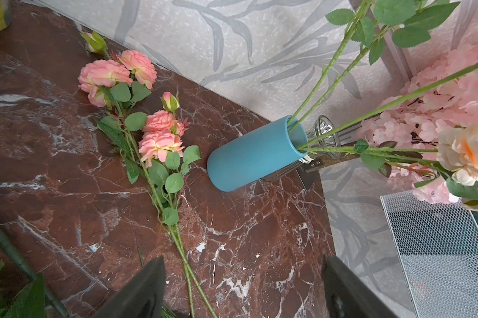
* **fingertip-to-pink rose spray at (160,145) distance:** 28.5 centimeters
